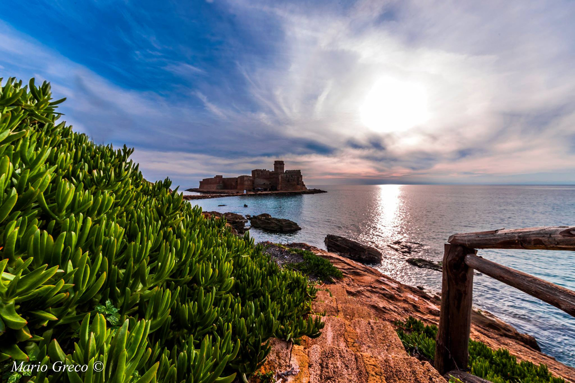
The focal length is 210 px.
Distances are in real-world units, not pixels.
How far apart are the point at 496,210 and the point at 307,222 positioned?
160 ft

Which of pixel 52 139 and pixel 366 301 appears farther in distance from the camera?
pixel 366 301

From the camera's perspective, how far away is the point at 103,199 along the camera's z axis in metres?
1.91

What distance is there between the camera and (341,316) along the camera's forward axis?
11.8 ft

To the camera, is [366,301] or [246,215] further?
[246,215]

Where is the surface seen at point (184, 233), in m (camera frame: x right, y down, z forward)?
(-1.21, 0.49, 2.41)

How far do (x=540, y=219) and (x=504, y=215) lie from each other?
15.1ft

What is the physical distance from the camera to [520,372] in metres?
3.52

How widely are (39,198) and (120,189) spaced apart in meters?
1.25

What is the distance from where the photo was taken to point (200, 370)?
4.02 ft

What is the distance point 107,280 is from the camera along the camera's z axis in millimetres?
1351

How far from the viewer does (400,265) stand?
1612 centimetres

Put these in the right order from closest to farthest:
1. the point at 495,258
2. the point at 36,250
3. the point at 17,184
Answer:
the point at 36,250 → the point at 17,184 → the point at 495,258

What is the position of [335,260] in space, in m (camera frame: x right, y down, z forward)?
(2.29, 3.27, 9.72)

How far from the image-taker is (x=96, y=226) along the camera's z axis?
1.48m

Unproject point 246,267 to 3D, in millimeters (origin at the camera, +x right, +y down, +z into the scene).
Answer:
(-584, 1075, 2906)

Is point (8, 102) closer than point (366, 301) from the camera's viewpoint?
Yes

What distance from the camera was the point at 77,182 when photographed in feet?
7.34

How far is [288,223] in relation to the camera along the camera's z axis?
25.7 meters

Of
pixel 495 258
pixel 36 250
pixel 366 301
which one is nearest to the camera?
pixel 36 250

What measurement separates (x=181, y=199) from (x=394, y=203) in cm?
7655

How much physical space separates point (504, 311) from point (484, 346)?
9.15m

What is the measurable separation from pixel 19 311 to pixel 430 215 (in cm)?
4907
